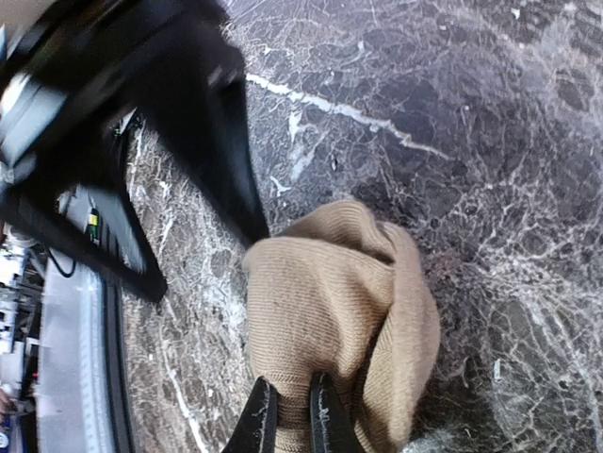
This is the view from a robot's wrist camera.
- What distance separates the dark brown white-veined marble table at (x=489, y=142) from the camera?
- 91 mm.
